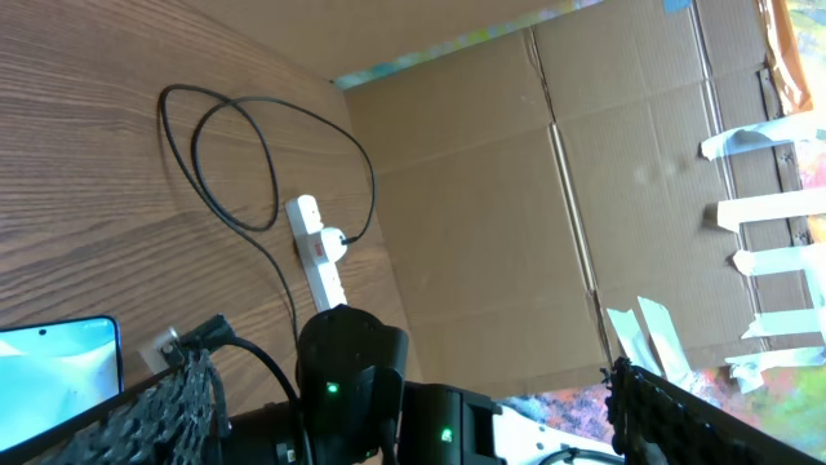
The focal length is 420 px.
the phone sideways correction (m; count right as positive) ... -0.24
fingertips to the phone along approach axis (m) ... 0.14
